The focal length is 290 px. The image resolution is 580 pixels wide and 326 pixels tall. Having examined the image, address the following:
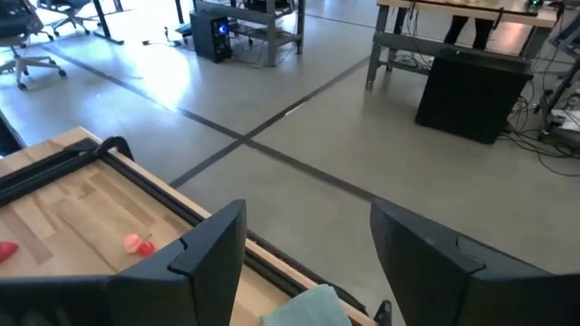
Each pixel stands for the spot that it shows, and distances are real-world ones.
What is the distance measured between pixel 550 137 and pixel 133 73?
12.661 ft

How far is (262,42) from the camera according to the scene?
13.276ft

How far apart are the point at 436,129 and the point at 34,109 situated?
345.8 cm

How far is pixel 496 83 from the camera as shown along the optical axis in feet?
6.395

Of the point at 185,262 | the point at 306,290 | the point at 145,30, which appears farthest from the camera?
the point at 145,30

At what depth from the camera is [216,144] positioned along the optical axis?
86.79 inches

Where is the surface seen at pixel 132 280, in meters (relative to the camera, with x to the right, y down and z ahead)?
(-0.020, 0.015, 0.037)

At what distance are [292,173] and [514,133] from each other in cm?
178.4

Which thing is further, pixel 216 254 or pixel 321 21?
pixel 321 21

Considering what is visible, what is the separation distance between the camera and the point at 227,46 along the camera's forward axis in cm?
348.0

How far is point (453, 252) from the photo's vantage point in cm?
6.8

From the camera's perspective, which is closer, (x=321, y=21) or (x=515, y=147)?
(x=515, y=147)

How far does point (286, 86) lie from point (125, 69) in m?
1.868

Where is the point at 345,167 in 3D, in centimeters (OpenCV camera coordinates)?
(38.6, 4.2, 201.1)

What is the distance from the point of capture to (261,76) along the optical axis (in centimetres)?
318.4

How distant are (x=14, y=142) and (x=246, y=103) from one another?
1.627 metres

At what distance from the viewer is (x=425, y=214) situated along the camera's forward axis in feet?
5.545

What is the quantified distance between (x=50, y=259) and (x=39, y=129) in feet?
8.156

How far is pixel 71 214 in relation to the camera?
573mm

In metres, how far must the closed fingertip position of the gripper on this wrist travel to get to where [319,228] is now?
1.548

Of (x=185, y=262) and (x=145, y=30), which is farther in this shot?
(x=145, y=30)

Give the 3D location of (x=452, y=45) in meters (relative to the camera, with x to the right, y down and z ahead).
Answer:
(1.275, -0.904, 2.278)

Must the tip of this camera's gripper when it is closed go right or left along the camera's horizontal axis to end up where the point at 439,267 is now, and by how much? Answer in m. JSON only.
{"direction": "right", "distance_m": 0.025}

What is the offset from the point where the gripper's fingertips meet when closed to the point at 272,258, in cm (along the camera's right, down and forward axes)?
(-3.8, 14.4, 38.8)

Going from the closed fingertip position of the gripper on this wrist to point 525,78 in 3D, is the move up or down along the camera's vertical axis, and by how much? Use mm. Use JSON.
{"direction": "up", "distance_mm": 545}

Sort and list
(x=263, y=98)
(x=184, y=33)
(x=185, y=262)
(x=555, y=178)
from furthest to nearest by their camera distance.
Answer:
(x=184, y=33), (x=263, y=98), (x=555, y=178), (x=185, y=262)

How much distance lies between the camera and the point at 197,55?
3.660 meters
